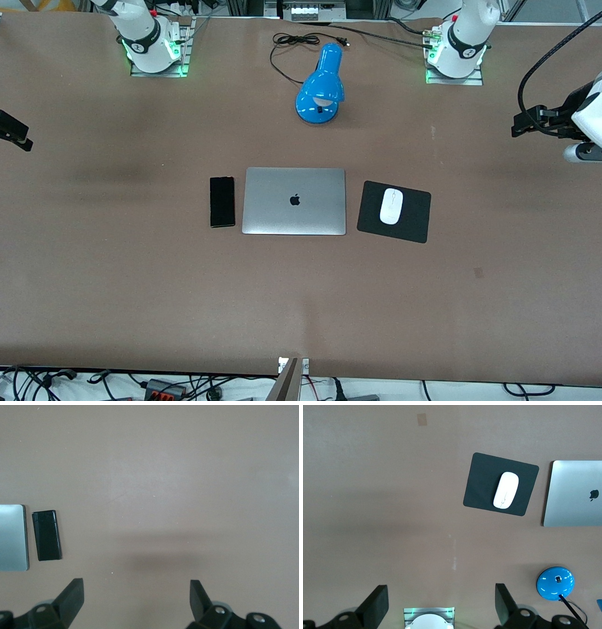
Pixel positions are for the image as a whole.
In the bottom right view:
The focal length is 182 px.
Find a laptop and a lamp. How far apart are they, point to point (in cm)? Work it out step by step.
Laptop: at (574, 493), depth ≈ 57.4 cm
Lamp: at (555, 583), depth ≈ 66.0 cm
Difference in the image plane ≈ 32.0 cm
Depth difference = 66.0 − 57.4 = 8.6 cm
Total distance = √(difference in the image plane² + depth difference²) = √(32.0² + 8.6²) = 33.1 cm
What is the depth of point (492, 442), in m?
0.517
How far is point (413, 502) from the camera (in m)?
0.559
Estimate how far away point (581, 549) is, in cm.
64.6
